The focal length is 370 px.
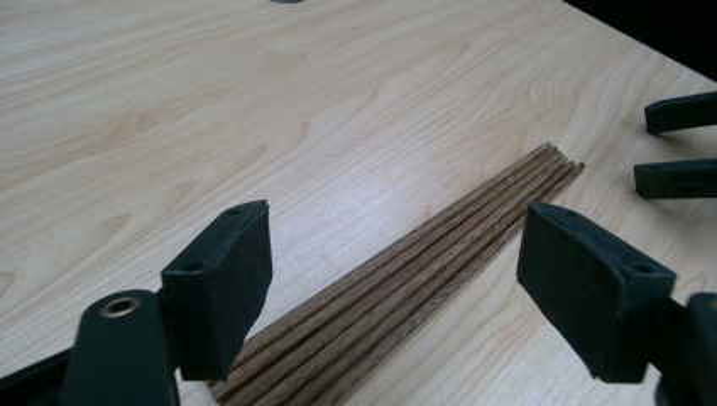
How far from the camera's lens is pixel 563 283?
0.267ft

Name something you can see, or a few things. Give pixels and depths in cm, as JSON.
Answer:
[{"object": "sticks", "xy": [406, 279], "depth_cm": 18.3}]

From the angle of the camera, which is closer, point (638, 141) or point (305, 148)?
point (305, 148)

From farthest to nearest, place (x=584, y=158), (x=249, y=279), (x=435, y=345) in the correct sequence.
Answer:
1. (x=584, y=158)
2. (x=435, y=345)
3. (x=249, y=279)

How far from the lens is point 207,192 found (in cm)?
20.3

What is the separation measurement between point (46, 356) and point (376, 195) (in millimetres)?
168

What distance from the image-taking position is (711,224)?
23.7 centimetres

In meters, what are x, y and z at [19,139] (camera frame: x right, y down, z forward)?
(-0.192, -0.036, 0.206)

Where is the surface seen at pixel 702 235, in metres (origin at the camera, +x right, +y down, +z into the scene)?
(0.219, 0.021, 0.230)

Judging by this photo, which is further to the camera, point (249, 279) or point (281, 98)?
point (281, 98)

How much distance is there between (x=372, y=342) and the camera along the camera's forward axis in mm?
163

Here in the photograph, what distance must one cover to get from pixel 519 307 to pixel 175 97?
0.799 ft

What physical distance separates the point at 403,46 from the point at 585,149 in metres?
0.163

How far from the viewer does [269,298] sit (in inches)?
6.85

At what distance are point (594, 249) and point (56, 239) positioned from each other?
0.220 metres

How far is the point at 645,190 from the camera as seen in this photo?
231 millimetres

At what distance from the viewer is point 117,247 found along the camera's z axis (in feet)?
0.584

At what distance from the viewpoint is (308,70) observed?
10.73 inches
